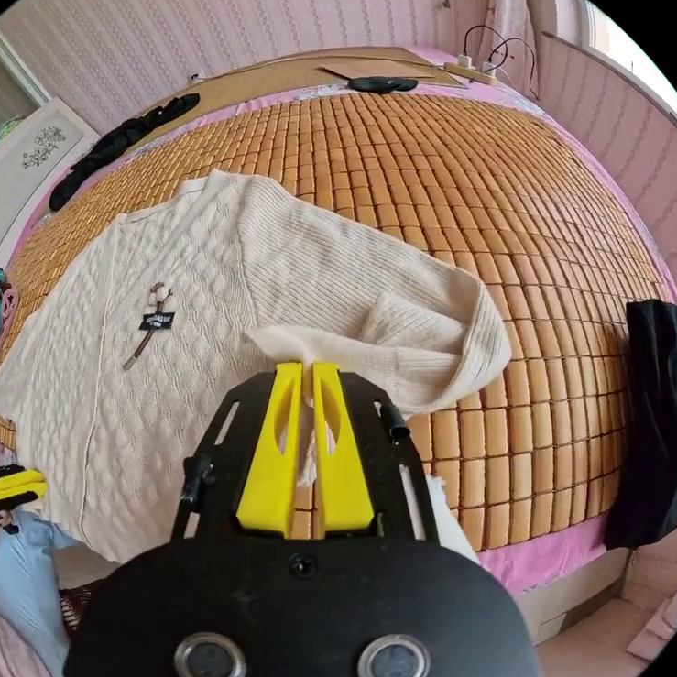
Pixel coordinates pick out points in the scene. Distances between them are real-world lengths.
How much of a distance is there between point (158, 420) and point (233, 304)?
0.412ft

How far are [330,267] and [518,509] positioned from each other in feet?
0.85

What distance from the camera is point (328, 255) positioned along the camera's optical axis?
0.24 meters

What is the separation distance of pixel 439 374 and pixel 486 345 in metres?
0.04

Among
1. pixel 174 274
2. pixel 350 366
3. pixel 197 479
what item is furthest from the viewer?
pixel 174 274

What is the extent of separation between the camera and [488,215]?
256mm

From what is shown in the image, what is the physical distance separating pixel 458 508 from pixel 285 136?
541 millimetres

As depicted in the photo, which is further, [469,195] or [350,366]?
[469,195]

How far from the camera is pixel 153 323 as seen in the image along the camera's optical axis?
21.9cm

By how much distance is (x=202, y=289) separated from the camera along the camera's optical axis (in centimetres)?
23.3

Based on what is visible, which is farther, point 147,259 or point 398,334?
point 147,259

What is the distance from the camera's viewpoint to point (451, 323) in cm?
17.7

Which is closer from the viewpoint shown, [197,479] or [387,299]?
[197,479]

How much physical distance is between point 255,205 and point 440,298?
226 millimetres

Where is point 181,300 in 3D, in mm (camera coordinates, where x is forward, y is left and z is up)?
(231, 159, 43)

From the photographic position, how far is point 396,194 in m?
0.27

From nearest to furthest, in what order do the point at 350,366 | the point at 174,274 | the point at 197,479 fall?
the point at 197,479 < the point at 350,366 < the point at 174,274

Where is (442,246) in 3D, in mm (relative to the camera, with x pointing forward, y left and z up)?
(240, -104, 91)

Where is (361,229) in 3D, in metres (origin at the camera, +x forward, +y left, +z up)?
(0.248, -0.025, 0.109)

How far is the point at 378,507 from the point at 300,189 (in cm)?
33.4

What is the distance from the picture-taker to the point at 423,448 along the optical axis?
0.17m

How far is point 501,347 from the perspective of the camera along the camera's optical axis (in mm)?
164

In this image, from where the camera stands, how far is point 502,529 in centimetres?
14.2
